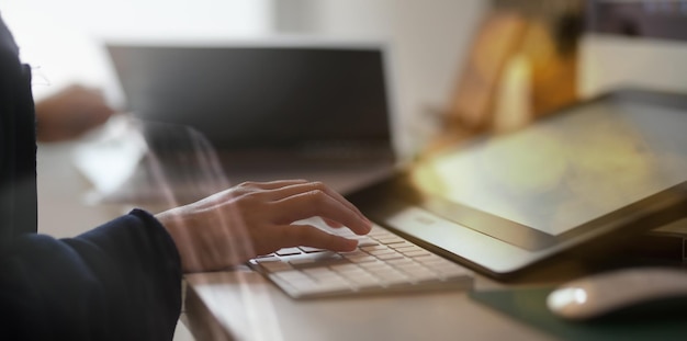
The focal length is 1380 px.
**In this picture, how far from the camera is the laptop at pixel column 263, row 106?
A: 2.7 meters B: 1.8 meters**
B

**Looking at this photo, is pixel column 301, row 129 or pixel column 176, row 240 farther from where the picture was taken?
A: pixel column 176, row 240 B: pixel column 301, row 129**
B

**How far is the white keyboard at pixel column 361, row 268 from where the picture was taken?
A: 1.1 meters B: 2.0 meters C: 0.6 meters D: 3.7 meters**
A

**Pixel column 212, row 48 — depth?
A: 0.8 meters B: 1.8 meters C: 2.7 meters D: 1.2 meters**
B

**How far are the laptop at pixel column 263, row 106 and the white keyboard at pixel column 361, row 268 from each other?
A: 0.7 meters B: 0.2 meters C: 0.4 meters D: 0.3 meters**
A

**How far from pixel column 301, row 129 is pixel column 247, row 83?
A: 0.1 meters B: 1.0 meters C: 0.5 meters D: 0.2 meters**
A

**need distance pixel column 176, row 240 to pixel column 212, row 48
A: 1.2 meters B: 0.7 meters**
B

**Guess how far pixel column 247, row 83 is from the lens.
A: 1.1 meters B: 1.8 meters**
B

